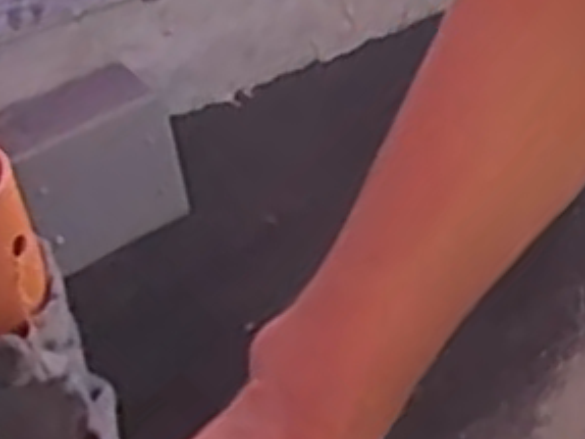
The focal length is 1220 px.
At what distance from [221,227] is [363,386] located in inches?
26.71

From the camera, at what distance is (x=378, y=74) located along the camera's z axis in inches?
43.45

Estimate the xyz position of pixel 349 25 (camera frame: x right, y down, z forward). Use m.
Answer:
(0.049, -0.165, 1.046)

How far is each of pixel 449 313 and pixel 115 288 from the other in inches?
25.44

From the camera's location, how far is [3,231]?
769 mm

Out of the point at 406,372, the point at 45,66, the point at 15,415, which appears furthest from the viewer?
the point at 45,66

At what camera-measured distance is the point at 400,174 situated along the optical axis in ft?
1.373

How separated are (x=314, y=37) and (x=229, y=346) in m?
0.298

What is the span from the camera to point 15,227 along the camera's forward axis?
780mm

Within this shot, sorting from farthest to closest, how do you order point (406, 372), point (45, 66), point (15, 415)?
1. point (45, 66)
2. point (15, 415)
3. point (406, 372)

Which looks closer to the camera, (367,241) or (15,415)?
(367,241)

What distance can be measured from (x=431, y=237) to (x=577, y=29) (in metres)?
0.084

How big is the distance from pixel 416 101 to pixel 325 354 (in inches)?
3.69

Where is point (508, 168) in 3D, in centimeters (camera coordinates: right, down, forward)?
(7.2, -1.7, 40.5)

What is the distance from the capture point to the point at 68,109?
92.1cm

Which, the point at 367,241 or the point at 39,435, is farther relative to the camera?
the point at 39,435

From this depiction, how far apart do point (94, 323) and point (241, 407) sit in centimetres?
63.7

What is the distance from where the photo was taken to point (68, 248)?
921 millimetres

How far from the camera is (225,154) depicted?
1.039 m

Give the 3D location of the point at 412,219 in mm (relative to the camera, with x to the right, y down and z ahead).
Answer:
(40, 0, 407)

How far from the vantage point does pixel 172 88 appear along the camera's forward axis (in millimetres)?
991

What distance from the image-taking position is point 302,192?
1.120 meters
